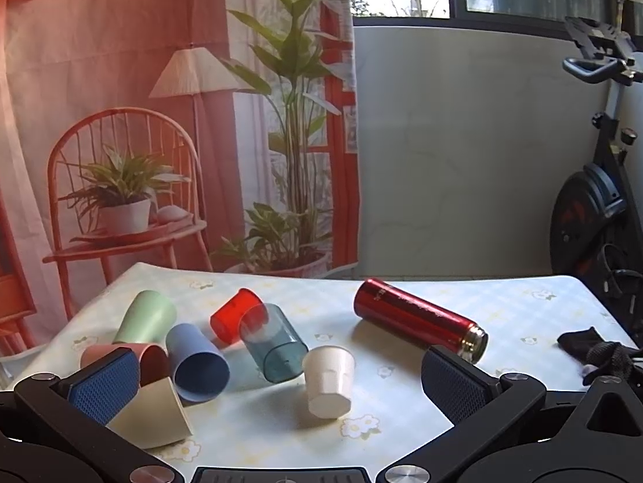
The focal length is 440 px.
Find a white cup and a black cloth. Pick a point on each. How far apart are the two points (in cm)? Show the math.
White cup: pixel (330, 380), depth: about 45.3 cm
Black cloth: pixel (603, 350), depth: about 44.6 cm
Difference in the image plane: about 37.1 cm
Depth difference = 45.3 - 44.6 = 0.7 cm
Distance = sqrt(difference in the image plane^2 + depth difference^2) = sqrt(37.1^2 + 0.7^2) = 37.1 cm
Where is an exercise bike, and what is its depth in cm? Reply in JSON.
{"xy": [609, 214], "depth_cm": 98.8}
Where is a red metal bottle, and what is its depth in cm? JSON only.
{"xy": [418, 321], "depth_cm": 54.8}
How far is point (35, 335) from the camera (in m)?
1.06
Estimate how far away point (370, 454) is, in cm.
40.9
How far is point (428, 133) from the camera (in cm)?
147.5
